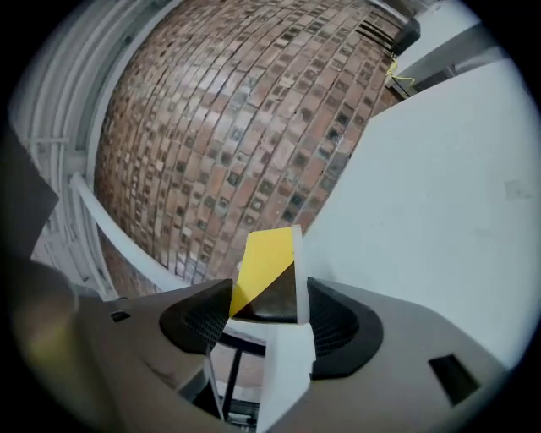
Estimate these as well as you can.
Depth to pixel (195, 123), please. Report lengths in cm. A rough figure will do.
46 centimetres

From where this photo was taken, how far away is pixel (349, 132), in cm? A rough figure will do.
43 centimetres

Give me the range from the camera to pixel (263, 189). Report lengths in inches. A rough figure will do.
21 inches

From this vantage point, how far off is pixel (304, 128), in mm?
449 millimetres

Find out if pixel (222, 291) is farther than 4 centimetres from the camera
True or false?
true

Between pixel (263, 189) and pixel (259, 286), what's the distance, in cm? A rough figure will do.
48 centimetres

